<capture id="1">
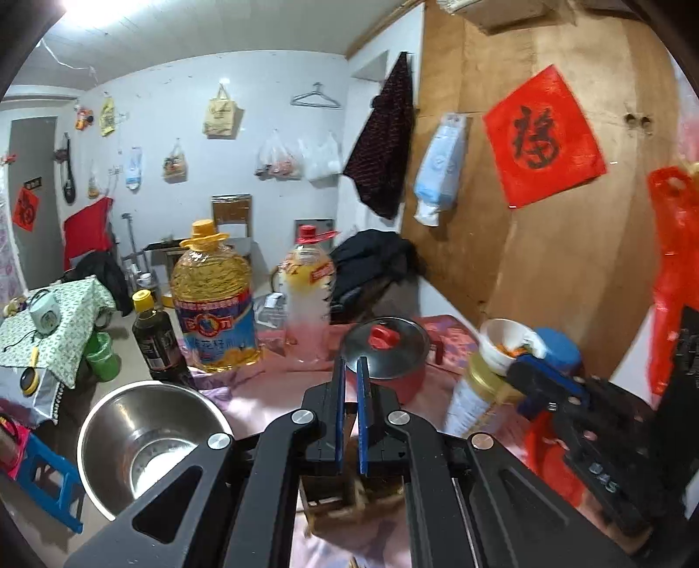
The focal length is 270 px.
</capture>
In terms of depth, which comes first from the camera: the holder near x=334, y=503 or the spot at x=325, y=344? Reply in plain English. It's the holder near x=334, y=503.
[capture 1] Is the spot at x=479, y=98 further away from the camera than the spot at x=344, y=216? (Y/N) N.
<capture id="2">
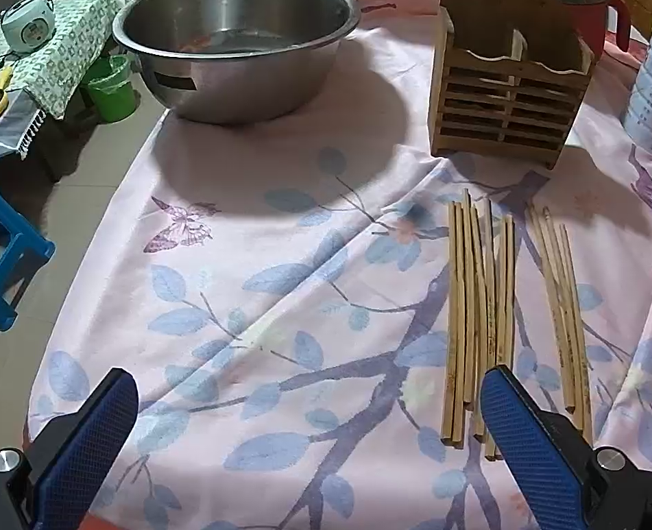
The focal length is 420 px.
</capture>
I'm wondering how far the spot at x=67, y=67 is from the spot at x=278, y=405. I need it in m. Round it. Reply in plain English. Roughly 1.67m in a straight line.
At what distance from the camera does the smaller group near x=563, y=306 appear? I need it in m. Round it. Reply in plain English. Roughly 0.31m.
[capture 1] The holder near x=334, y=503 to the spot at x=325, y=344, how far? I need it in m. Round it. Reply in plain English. Close to 0.35m.
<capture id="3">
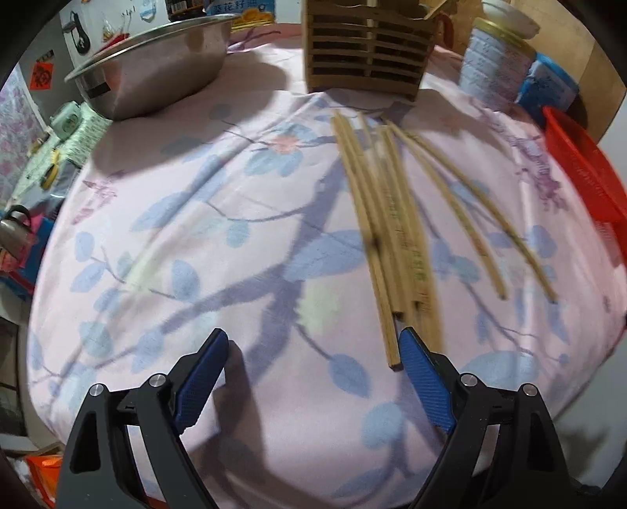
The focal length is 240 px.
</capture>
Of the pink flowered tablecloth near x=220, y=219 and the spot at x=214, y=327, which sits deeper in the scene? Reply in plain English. The pink flowered tablecloth near x=220, y=219 sits farther back.
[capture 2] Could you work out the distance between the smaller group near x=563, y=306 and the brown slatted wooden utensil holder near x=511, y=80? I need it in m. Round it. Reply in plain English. 0.20m or so.
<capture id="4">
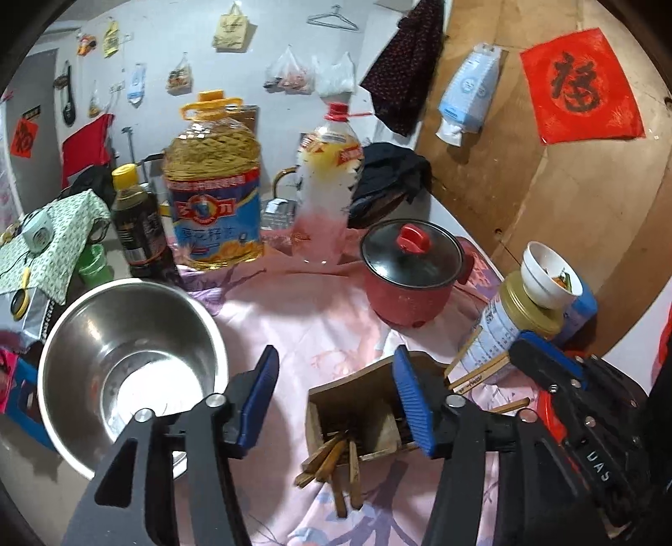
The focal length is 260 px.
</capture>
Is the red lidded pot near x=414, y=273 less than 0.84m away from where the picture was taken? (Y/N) Y.
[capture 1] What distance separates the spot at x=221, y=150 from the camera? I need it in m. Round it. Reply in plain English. Roughly 1.87m from the viewpoint.
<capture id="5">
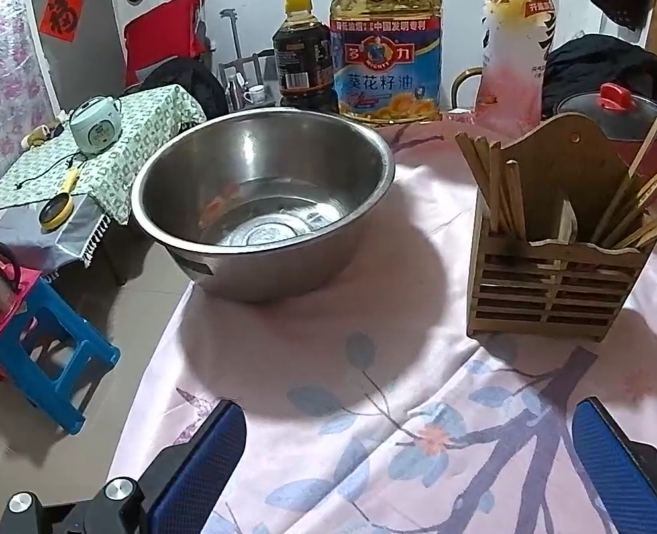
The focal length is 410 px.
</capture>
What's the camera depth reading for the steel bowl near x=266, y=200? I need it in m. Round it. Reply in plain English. Depth: 0.52m.
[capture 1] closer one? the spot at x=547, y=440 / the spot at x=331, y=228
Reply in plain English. That would be the spot at x=547, y=440.
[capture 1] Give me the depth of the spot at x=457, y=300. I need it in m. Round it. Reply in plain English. Maybe 0.91m.
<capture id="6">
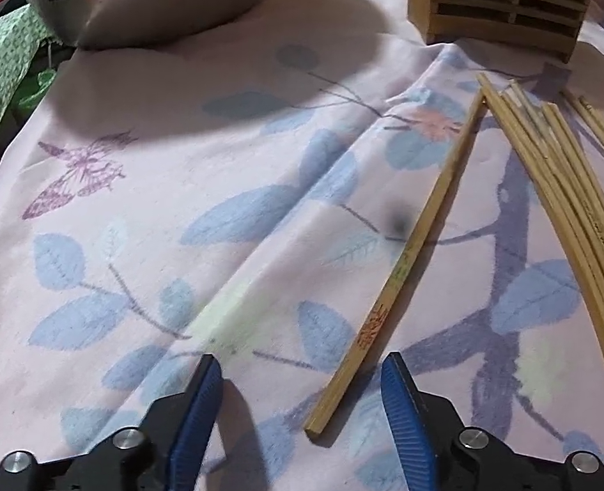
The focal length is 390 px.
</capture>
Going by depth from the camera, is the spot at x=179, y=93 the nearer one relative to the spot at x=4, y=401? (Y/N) N.
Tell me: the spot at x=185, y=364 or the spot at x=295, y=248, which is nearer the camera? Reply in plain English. the spot at x=185, y=364
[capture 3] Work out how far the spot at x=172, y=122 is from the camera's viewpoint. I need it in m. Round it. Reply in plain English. That's 0.20m.
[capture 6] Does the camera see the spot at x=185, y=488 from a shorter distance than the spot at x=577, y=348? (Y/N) Y.
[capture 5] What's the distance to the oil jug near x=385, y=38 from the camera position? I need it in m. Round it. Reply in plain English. It's about 0.49m away.
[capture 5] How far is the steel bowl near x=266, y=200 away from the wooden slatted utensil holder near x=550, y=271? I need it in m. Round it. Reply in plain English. Just about 0.36m.
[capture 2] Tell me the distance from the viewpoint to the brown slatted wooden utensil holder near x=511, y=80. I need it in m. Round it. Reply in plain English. 0.33m.
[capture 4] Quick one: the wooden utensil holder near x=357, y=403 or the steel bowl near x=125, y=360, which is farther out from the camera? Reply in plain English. The farther one is the steel bowl.
